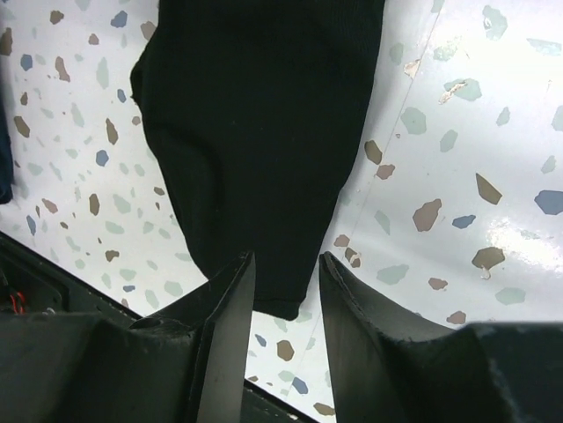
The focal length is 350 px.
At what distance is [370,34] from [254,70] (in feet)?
0.222

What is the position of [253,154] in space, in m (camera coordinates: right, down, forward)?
(-0.022, -0.039, 0.219)

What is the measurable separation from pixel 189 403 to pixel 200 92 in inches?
7.78

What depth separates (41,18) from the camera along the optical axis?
0.259m

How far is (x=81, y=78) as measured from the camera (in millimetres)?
262

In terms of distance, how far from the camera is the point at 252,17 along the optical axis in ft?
0.632

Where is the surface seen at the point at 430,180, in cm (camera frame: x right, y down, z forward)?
(7.7, -2.0, 18.7)

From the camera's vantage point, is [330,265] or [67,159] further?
[67,159]

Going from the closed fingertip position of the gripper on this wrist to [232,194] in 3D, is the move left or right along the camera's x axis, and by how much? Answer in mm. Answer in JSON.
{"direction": "left", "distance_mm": 36}

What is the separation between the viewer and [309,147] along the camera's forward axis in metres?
0.204

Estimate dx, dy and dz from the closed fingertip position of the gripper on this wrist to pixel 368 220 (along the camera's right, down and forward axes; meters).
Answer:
(0.049, -0.016, 0.058)

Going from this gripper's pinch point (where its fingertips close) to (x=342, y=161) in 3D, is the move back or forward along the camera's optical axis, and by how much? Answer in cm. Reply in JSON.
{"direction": "forward", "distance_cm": 4.9}

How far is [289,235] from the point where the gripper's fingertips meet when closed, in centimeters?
7.6

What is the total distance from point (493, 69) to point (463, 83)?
13 mm

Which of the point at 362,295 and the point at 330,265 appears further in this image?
the point at 330,265

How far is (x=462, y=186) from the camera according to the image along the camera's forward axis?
182 millimetres

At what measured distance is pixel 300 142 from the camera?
205 mm

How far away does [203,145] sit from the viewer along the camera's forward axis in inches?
9.06

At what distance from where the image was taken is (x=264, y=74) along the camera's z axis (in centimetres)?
20.0

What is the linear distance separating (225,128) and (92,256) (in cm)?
19.9

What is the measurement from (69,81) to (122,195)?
0.096m

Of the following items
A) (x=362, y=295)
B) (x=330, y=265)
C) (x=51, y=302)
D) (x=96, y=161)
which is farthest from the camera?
(x=51, y=302)

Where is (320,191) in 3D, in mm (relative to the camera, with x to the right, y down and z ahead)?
(19, -15, 208)

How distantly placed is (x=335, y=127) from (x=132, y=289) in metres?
0.236

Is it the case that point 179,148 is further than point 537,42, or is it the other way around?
point 179,148

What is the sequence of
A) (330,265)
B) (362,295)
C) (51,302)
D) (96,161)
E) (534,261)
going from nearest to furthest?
(362,295), (330,265), (534,261), (96,161), (51,302)

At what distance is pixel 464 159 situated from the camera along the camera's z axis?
0.582ft
